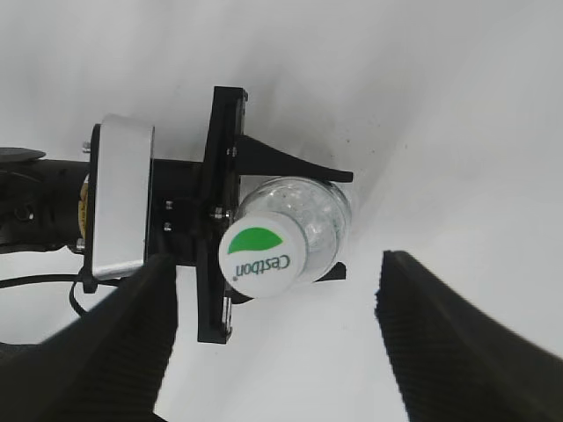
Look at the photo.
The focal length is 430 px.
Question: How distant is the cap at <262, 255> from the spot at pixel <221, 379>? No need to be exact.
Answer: 24 cm

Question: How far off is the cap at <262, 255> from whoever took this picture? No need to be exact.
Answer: 15 cm

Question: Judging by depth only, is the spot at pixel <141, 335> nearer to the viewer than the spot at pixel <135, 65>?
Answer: yes

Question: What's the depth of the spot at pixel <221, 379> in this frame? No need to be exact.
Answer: 35 cm

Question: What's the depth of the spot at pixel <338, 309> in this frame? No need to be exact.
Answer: 33 cm

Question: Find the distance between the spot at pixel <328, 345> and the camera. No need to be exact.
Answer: 33 cm

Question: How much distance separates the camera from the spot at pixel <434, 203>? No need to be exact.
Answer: 31 cm

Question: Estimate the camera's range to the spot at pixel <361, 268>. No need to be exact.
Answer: 32 cm

